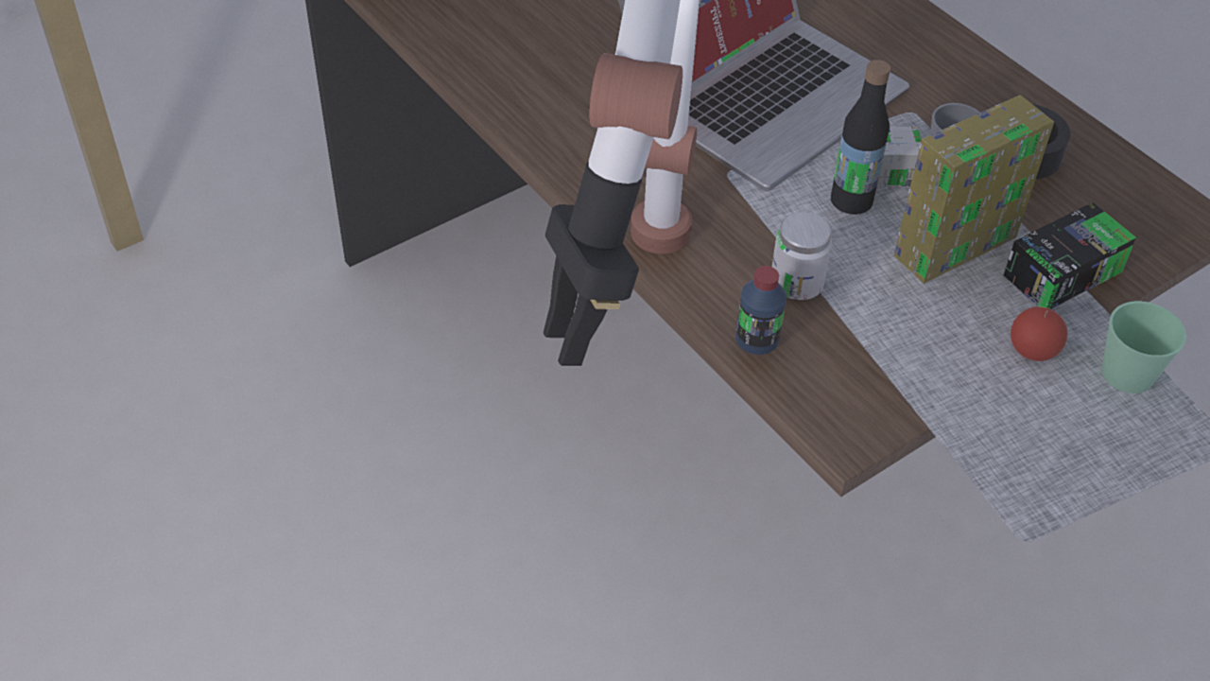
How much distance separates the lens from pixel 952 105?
2.063m

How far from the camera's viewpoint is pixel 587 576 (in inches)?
99.06

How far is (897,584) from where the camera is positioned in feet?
8.268

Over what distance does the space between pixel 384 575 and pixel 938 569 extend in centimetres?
94.2

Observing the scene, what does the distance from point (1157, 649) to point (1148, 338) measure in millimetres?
810

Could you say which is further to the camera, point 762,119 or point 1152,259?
point 762,119

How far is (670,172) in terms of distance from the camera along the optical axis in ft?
6.247

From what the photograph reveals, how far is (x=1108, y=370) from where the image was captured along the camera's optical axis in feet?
6.073

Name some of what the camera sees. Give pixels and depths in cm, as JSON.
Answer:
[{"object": "cup", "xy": [1144, 337], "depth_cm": 186.8}]

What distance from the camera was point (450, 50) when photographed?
2.274 meters

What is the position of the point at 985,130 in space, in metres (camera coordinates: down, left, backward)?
(-0.262, -0.476, -1.860)

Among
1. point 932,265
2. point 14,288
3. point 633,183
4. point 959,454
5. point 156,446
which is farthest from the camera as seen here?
point 14,288

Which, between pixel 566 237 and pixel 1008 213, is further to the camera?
pixel 1008 213

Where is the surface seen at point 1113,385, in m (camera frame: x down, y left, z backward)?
(0.056, -0.635, -1.859)

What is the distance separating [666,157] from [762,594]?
92.6 centimetres

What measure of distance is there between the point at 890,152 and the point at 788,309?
0.292 metres

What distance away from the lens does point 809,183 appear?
82.48 inches

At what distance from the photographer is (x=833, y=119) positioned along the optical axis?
85.37 inches
